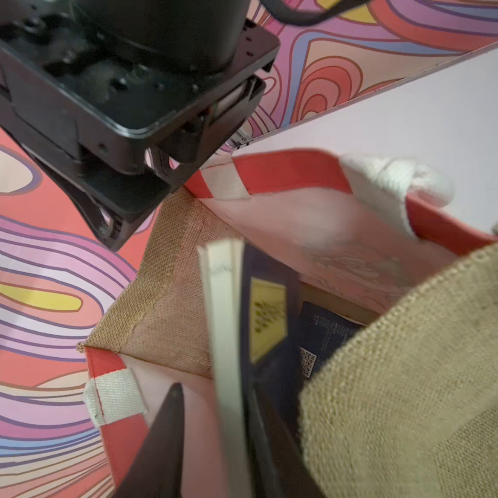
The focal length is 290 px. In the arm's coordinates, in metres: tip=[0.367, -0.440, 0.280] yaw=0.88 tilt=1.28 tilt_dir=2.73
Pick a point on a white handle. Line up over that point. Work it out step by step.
White handle: at (392, 181)
Spot straight below the gripper: (426, 458)
Offset right in the image ~ 0.073 m (measured in the arm's xy plane; from this camera angle, the point appears left of the landing spot)
Offset up in the image ~ 0.063 m
Image right, in the arm's axes = (cos(yaw), sin(yaw)) = (cos(0.88), sin(0.88)) = (0.637, 0.771)
Image up, in the arm's axes = (-sin(yaw), cos(yaw)) = (-0.771, 0.637)
Move = offset right * image right + offset up * image up = 0.073 * (0.637, 0.771) + 0.063 * (-0.771, 0.637) = (-0.002, 0.096) m
New position = tip + move = (0.367, -0.440) + (-0.002, 0.096) = (0.365, -0.344) m
Distance to move = sqrt((-0.002)**2 + 0.096**2) = 0.096 m
Lined up before the move (within 0.02 m)? 0.096 >= 0.02, so no
